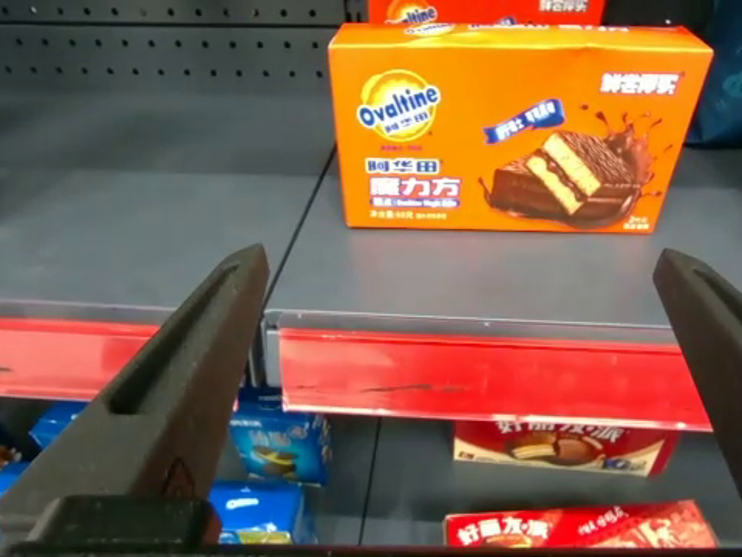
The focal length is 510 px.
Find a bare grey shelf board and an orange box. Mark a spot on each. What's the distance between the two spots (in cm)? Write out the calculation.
Bare grey shelf board: pixel (428, 486), depth ≈ 62.8 cm
Orange box: pixel (512, 124), depth ≈ 26.1 cm
Difference across the image ≈ 34.2 cm
Depth difference = 62.8 - 26.1 = 36.7 cm
Total distance = √(difference across the image² + depth difference²) = √(34.2² + 36.7²) = 50.2 cm
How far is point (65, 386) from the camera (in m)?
0.25
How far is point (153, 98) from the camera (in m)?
0.45
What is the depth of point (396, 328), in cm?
24.1
